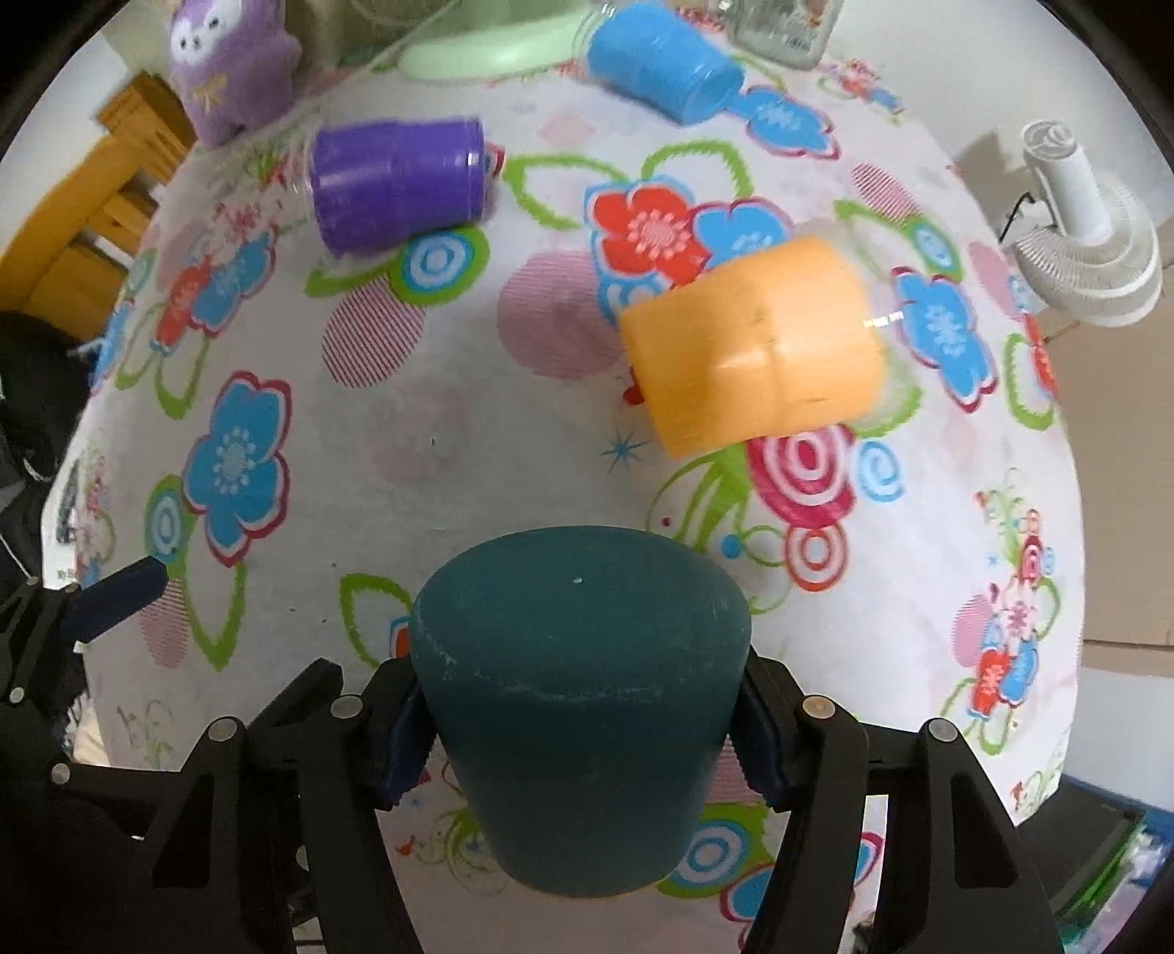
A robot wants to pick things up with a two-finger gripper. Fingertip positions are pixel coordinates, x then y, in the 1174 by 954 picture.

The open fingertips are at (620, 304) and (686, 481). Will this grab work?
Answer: Yes

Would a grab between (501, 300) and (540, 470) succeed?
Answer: No

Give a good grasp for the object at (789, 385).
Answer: [[732, 250], [787, 450]]

